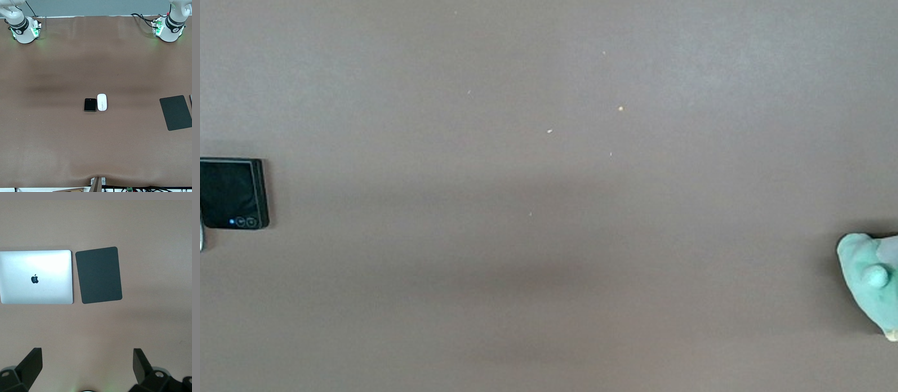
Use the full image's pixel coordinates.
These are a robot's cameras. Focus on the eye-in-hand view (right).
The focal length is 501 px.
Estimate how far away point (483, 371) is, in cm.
63.2
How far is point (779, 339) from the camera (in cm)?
60.3
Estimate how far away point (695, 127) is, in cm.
55.0
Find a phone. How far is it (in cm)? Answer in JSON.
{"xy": [231, 194], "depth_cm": 57.6}
